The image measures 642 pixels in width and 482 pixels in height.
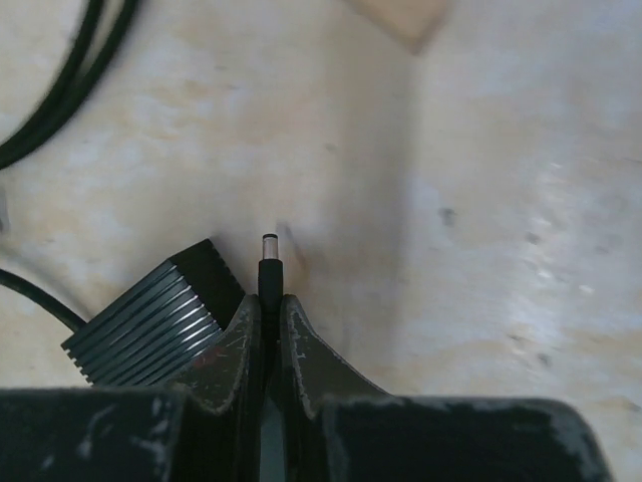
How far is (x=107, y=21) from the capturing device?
15.6 cm

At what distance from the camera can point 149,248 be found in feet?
0.564

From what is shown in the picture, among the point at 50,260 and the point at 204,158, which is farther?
the point at 50,260

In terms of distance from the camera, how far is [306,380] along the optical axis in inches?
3.10

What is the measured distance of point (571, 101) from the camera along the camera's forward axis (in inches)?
5.09

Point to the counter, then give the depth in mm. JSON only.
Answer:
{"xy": [514, 201], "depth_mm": 138}

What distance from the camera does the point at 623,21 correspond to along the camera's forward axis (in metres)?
0.123

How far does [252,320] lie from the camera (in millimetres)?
115

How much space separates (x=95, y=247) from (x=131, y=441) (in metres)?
0.170

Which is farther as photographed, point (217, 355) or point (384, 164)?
point (384, 164)

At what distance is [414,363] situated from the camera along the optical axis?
0.156 m

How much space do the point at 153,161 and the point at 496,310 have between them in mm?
134

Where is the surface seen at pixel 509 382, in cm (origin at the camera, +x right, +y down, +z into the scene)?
(6.3, 4.7, 15.0)

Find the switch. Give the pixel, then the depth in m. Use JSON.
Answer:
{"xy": [155, 314], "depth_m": 0.146}

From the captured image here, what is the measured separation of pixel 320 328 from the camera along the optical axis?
0.162m

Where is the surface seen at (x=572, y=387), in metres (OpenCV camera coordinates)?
(0.081, 0.047, 0.146)

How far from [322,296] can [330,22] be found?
0.092m

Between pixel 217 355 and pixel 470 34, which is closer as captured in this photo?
pixel 217 355

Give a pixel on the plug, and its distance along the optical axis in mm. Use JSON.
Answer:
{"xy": [269, 263], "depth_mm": 141}

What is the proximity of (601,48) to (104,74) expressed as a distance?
16.5 cm
